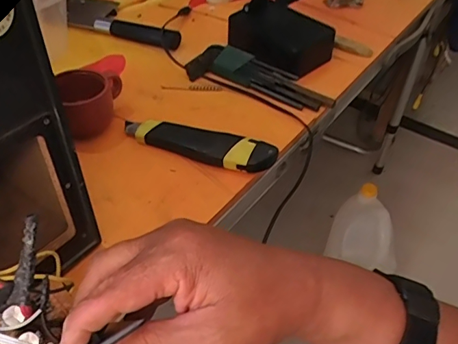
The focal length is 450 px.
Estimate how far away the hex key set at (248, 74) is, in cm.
53.0
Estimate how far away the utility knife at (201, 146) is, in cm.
45.3
